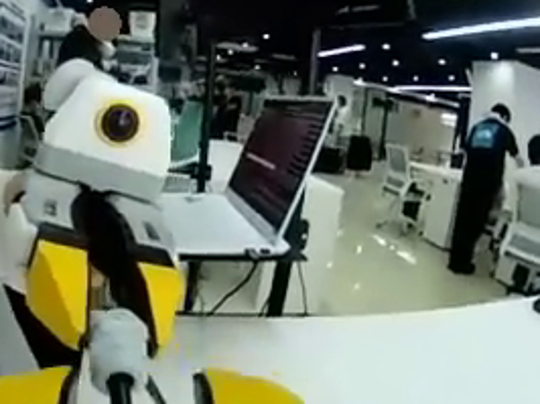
I need the actual distance from the surface at (413,376) to the spot seen at (116,348), not the on-screen one. Report lengths in centimetres. Digits only.
Answer:
61
If I'm looking through this camera, how far away is the surface at (413,376), in centimetres? Digits only.
Answer:
61
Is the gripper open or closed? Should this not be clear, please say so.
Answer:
It cannot be determined clearly.
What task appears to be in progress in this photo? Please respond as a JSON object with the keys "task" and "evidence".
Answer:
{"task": "unclear; no object is plainly being manipulated", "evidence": "a white and yellow robotic device is at a white surface in an office-like room"}
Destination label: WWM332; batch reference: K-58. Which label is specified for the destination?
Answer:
WWM332
Given the surface at (374,224) and the surface at (61,11), return the one closer to the camera.
Answer:
surface at (61,11)
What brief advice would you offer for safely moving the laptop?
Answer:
Close the lid, free any attached cables, and support the base.
